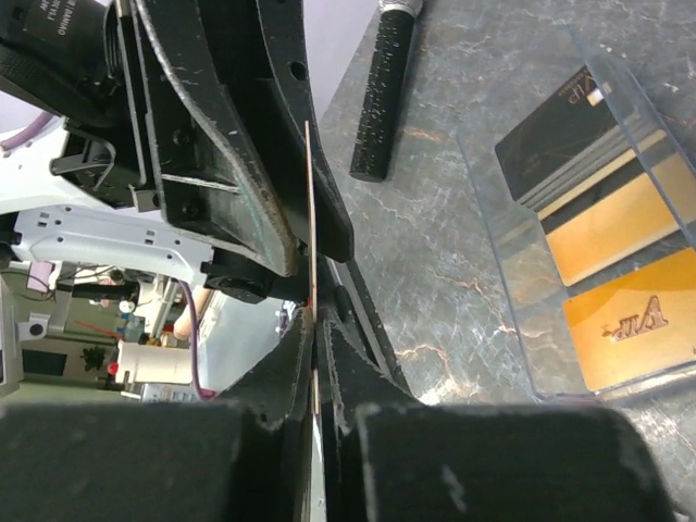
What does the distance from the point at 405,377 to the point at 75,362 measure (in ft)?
13.43

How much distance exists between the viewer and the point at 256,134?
0.19 m

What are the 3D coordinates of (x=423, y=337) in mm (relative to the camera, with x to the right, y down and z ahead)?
(66, 68, 419)

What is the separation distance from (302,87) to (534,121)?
0.20 metres

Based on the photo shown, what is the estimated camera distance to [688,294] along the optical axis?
9.23 inches

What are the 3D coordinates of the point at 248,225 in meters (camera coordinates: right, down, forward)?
(-0.036, -0.013, 0.167)

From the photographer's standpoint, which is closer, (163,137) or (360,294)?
(163,137)

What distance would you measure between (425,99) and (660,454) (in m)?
0.37

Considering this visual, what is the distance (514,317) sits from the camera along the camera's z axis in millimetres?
341

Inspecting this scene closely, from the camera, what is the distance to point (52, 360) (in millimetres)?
3639

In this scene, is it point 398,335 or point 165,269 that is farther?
point 165,269

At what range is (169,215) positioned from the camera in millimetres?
194

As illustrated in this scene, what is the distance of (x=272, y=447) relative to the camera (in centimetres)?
4.3

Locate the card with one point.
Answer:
(310, 218)

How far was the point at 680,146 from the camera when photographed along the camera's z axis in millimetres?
269

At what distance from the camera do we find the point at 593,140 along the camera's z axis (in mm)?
290

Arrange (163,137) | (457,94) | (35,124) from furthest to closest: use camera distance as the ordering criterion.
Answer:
(457,94) > (35,124) > (163,137)

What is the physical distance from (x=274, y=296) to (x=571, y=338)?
0.36 meters
